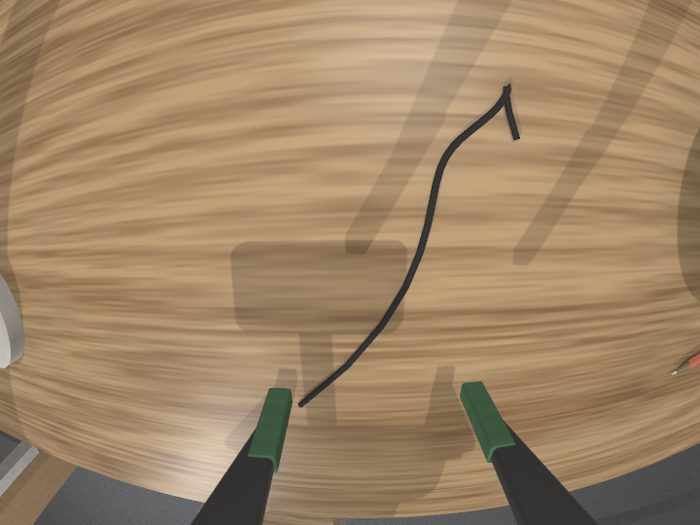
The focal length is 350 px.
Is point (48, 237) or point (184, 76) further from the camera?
point (48, 237)

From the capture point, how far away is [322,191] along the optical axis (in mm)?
151

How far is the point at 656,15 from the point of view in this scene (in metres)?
0.110

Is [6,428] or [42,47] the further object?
[6,428]

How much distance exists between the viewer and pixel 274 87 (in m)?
0.139

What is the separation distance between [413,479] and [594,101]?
0.802 feet

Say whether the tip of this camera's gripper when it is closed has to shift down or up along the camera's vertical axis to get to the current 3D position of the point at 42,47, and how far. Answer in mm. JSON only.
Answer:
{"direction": "up", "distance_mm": 187}

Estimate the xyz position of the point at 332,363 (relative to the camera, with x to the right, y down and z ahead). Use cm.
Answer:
(-0.9, 5.1, 17.6)

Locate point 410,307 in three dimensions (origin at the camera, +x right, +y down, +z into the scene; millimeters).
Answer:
(29, 21, 165)

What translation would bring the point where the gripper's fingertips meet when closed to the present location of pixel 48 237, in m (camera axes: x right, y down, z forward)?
(-0.200, -0.070, 0.026)

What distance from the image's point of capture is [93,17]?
4.97 inches

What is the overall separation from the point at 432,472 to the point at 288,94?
232 millimetres

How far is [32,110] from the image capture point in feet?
0.464

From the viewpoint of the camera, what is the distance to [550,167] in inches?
5.61

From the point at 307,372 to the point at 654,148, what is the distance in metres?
0.225

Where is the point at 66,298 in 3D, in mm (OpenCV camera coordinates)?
(-182, 23, 176)

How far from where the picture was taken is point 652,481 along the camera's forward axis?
143.3 cm

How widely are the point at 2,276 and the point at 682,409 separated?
55.0cm

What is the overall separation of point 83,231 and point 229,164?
0.337 ft

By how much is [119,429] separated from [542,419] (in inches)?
11.64

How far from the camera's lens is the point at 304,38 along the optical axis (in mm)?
132

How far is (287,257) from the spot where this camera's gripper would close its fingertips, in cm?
7.3

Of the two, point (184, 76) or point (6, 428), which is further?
point (6, 428)

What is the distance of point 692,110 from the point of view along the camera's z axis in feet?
0.405
